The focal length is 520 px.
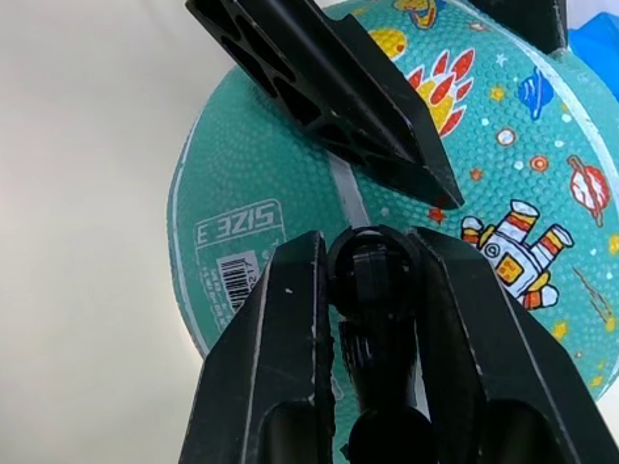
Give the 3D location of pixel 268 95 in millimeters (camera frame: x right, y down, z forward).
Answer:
(-11, -37, 138)

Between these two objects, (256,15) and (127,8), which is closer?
(256,15)

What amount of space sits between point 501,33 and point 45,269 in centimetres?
20.0

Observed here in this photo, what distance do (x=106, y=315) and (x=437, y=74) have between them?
0.172 metres

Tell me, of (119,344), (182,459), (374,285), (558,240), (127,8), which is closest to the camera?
(182,459)

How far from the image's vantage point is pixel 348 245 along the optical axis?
0.096m

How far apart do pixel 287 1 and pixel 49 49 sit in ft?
0.697

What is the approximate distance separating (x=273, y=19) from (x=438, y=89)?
0.150ft

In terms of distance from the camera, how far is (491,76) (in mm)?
130

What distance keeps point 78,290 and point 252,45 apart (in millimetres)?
148

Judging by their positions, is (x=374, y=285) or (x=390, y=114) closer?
(x=374, y=285)

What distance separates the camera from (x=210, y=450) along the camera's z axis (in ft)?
0.186

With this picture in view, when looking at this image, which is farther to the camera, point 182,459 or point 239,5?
point 239,5

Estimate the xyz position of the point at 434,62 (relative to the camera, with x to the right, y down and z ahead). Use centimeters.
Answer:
(3.3, -4.5, 13.5)

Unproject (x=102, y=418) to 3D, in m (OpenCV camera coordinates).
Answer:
(-0.082, 0.074, 0.207)

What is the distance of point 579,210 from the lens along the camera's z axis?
0.118 metres

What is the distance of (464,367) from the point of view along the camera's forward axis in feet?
0.215

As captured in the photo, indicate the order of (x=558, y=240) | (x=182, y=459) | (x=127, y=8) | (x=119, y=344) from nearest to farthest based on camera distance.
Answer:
1. (x=182, y=459)
2. (x=558, y=240)
3. (x=119, y=344)
4. (x=127, y=8)

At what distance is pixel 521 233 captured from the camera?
0.385ft

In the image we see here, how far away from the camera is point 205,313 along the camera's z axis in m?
0.139

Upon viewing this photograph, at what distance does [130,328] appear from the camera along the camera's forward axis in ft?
0.748

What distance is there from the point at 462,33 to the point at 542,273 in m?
0.070

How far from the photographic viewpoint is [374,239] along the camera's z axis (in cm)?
9.7
